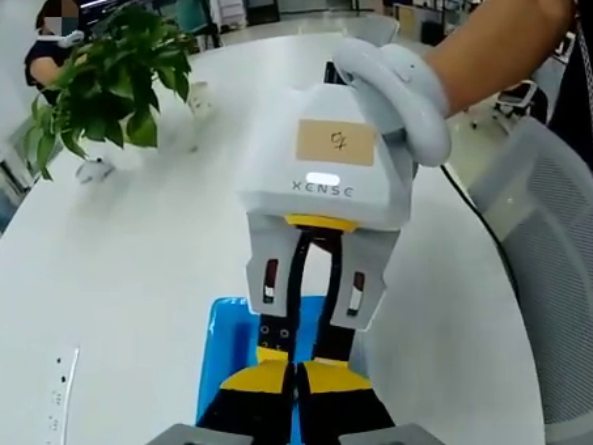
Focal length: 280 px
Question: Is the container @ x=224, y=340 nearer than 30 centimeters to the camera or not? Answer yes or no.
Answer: Yes

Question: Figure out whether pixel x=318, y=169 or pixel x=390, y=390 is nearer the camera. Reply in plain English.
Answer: I'd say pixel x=318, y=169.

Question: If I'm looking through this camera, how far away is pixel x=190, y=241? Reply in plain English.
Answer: It's about 36.8 centimeters away.

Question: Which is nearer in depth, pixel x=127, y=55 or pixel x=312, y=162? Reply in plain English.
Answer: Pixel x=312, y=162, I think.

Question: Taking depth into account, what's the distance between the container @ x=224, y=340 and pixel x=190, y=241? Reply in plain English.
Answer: Around 17.4 centimeters.

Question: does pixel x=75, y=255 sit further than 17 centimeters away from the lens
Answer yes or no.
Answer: Yes

